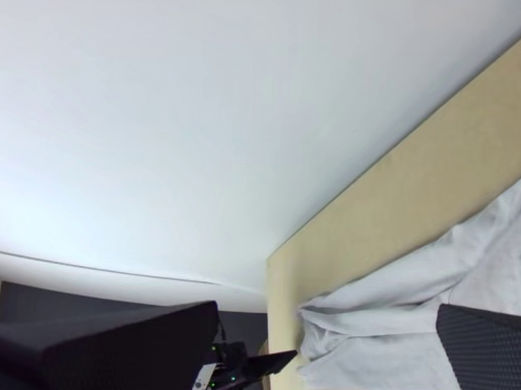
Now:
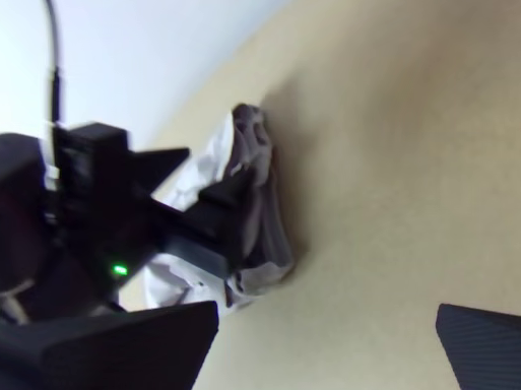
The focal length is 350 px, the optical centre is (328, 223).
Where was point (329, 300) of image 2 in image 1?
out of view
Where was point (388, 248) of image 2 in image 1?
hidden
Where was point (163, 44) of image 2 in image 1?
[299, 161]
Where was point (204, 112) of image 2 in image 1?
[347, 218]
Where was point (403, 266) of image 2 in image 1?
out of view
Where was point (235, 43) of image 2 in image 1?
[366, 154]
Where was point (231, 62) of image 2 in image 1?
[366, 174]
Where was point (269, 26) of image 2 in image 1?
[399, 146]
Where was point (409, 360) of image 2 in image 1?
out of view
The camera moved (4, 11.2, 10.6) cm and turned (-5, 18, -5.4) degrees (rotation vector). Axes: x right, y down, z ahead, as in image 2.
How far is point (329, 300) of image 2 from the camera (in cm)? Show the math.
In image 1: out of view, so can't triangulate
Estimated depth ≈ 28.4 cm
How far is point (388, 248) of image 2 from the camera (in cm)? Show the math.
In image 1: hidden, so can't triangulate
Estimated depth ≈ 25.3 cm
